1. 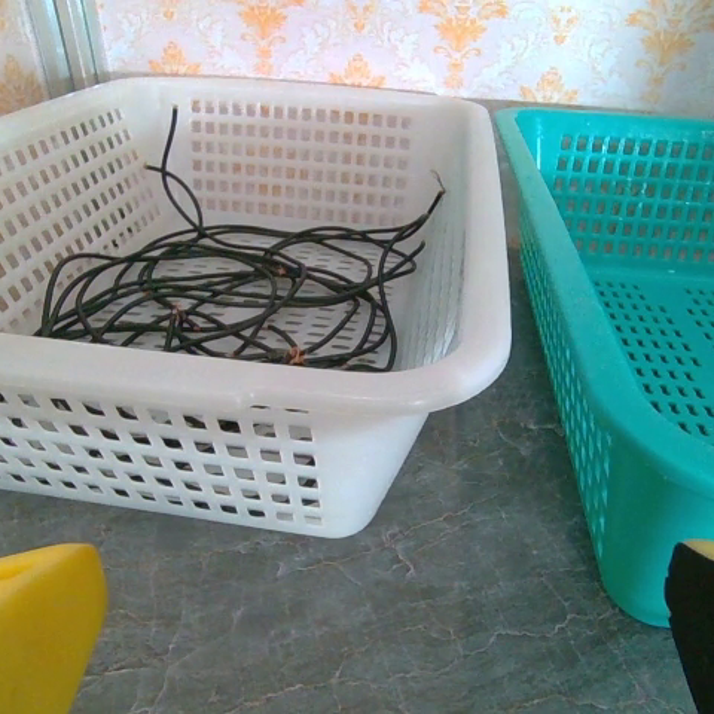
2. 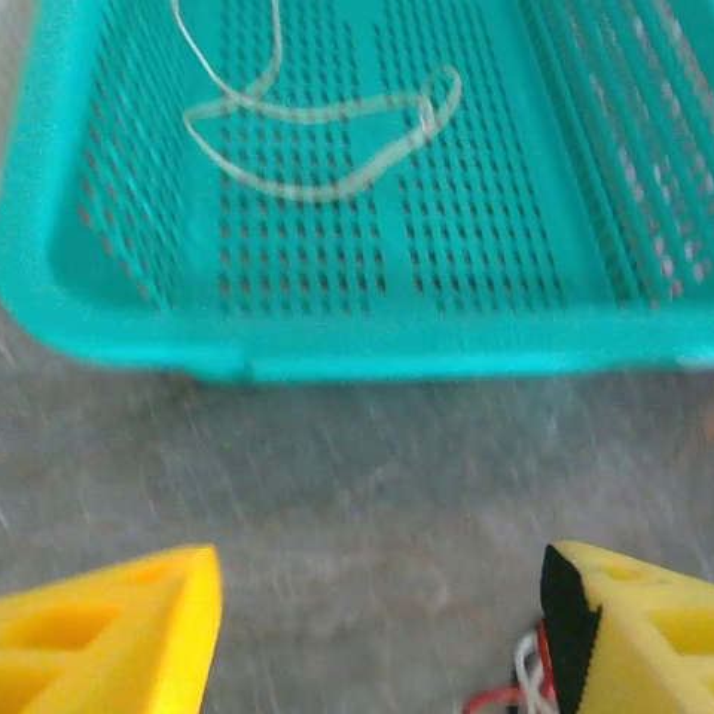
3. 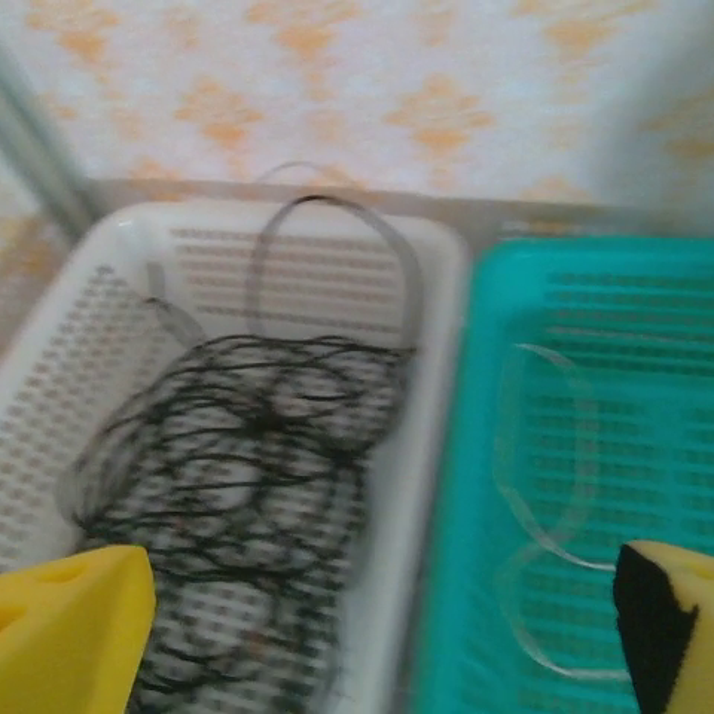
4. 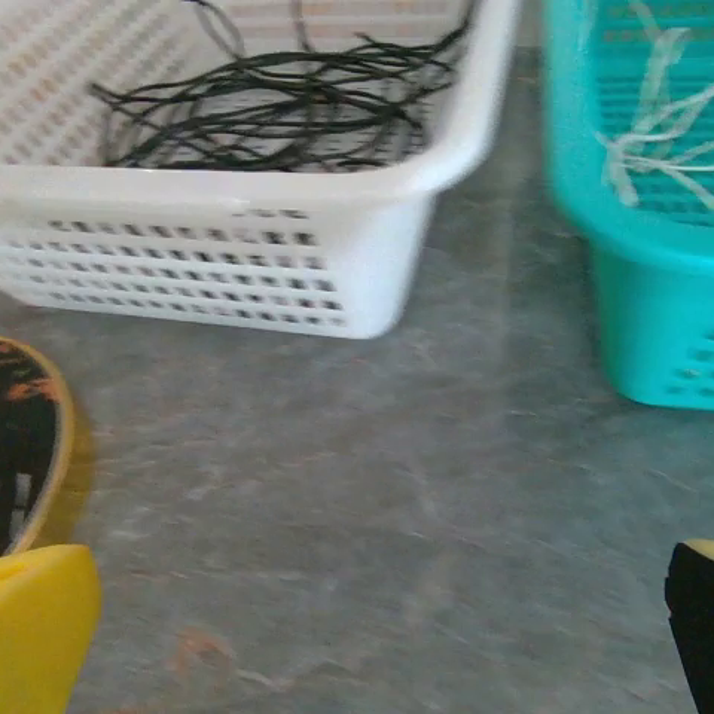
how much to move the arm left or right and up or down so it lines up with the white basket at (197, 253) 6.4 cm left / 1.5 cm up
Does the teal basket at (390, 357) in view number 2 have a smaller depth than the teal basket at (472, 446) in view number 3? Yep
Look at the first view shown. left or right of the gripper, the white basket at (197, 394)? Left
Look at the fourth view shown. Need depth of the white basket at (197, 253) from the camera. 20.7 cm
